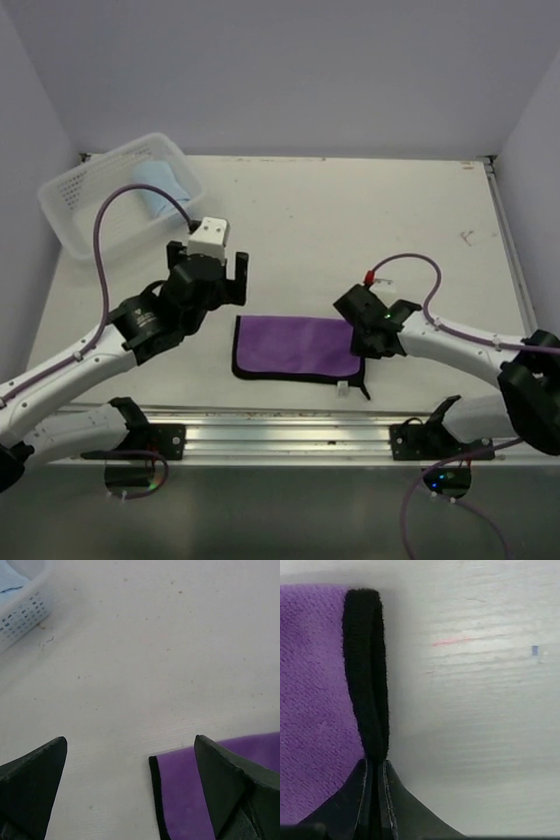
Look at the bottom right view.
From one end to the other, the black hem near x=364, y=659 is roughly 64mm.
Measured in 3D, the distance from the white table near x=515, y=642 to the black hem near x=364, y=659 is 59mm.
